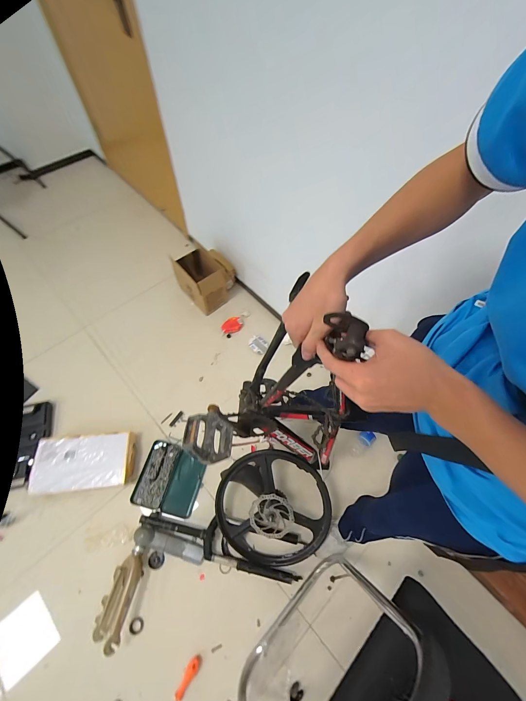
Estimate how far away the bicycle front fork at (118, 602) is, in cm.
91.2
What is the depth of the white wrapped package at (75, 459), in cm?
109.0
